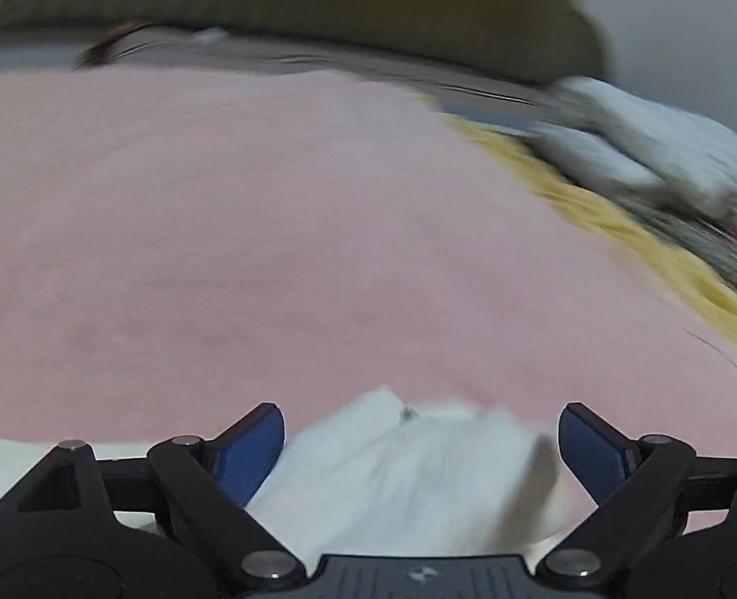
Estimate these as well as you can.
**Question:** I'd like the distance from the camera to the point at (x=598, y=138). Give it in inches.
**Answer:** 27.6 in

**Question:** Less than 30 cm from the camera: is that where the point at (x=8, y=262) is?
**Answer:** yes

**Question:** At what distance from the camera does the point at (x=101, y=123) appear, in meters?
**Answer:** 0.395 m

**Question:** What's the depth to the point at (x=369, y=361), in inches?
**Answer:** 8.7 in

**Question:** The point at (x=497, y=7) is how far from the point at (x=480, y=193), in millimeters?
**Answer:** 1385 mm

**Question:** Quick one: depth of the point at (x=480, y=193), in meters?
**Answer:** 0.394 m

